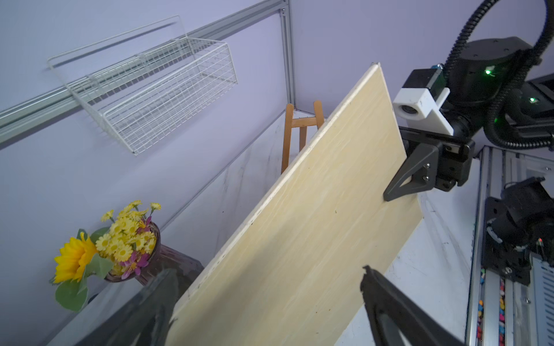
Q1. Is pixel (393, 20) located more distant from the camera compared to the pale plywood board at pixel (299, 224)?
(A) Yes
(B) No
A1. A

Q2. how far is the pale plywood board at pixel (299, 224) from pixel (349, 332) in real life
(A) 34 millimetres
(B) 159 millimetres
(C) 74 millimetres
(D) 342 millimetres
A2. D

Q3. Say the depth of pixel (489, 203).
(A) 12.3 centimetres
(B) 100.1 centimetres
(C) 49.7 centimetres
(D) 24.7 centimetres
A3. C

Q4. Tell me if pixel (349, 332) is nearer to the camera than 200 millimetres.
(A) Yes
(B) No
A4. B

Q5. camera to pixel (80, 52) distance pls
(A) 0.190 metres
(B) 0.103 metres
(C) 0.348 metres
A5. C

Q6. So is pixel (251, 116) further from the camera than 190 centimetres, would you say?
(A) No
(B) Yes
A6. A

